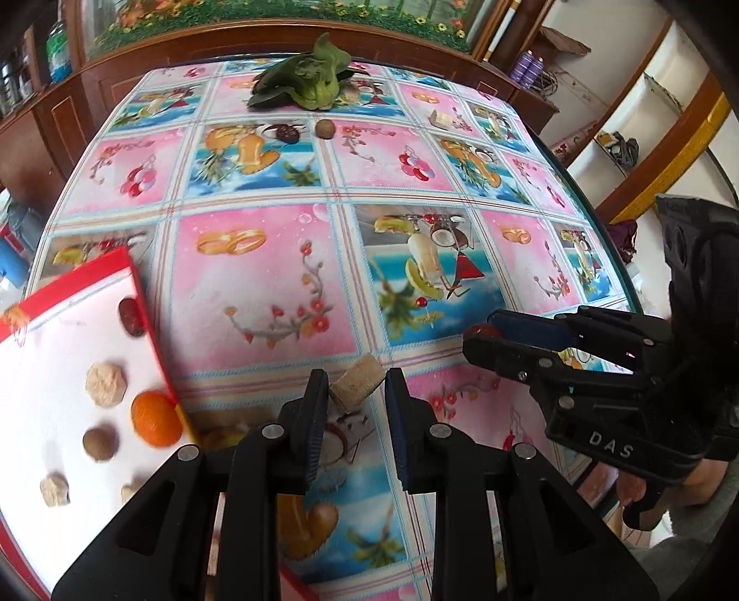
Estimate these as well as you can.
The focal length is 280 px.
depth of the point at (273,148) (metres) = 0.248
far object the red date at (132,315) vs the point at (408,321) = point at (408,321)
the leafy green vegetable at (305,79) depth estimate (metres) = 0.248
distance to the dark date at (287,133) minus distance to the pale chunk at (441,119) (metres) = -0.088
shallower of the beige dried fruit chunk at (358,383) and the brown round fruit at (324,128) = beige dried fruit chunk
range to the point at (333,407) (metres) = 0.164
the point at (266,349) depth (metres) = 0.170
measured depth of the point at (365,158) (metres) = 0.270
